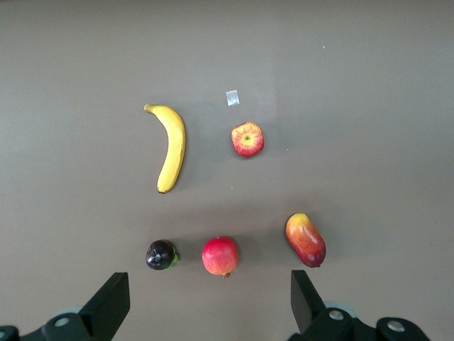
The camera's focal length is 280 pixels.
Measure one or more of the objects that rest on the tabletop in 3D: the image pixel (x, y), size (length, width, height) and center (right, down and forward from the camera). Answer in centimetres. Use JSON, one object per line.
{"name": "red apple", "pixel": [220, 253], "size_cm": [7.4, 7.0, 6.5], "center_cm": [-1.4, 17.6, 58.5]}
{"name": "yellow banana", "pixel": [173, 123], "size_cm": [18.8, 7.6, 3.0], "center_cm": [-12.1, -5.2, 58.5]}

